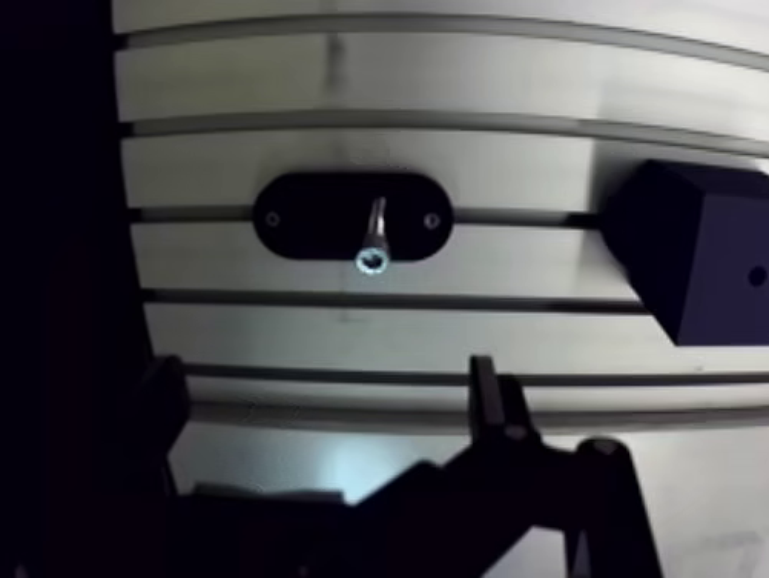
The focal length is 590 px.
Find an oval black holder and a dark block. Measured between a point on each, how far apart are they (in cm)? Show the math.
Oval black holder: pixel (315, 208), depth ~ 29.2 cm
Dark block: pixel (712, 231), depth ~ 23.6 cm
Difference across the image ~ 18.3 cm
Depth difference = 29.2 - 23.6 = 5.6 cm
Total distance = sqrt(difference across the image**2 + depth difference**2) = sqrt(18.3**2 + 5.6**2) = 19.1 cm
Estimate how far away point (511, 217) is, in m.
0.314
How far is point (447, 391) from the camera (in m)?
0.352
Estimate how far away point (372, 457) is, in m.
0.358
